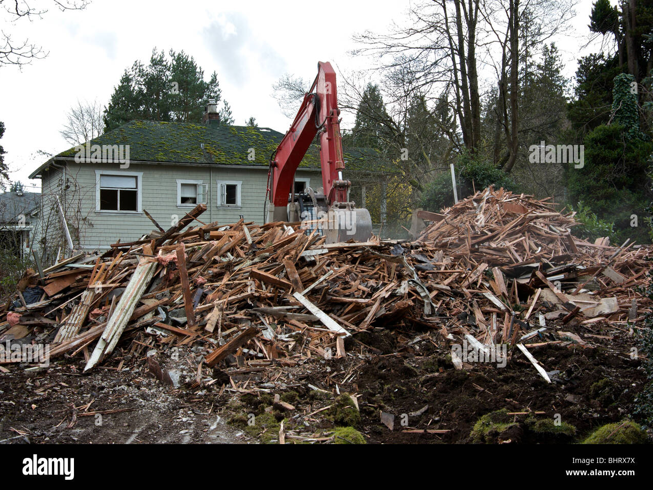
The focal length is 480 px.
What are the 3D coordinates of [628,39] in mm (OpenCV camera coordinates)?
(11644, -7942, 18527)

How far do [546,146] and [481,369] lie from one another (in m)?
14.7

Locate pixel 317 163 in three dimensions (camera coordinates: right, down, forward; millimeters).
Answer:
(-401, -3705, 21783)

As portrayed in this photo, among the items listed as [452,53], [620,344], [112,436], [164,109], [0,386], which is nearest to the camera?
[112,436]

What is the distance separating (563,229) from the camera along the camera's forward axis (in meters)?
10.2

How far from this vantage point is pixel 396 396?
4.80m

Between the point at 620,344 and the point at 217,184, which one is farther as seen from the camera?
the point at 217,184

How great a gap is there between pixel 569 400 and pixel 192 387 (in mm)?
3630

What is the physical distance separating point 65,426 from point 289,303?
3.16 m

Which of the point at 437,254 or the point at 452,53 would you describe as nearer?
the point at 437,254

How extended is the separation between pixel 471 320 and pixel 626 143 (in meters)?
13.5

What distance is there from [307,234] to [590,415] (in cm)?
623

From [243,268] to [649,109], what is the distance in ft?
18.0

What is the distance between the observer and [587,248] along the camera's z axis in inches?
393

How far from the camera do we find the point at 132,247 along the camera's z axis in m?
8.29

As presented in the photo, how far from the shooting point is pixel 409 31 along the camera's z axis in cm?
1941

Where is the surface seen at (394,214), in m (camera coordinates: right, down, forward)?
(2.92, -1.33, 20.77)

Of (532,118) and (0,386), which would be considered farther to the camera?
(532,118)

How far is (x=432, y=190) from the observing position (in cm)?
1694

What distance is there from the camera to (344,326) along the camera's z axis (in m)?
6.38

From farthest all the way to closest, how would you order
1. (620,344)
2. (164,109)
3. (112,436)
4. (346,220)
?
(164,109)
(346,220)
(620,344)
(112,436)

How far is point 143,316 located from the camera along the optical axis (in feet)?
20.8

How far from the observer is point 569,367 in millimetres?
5016
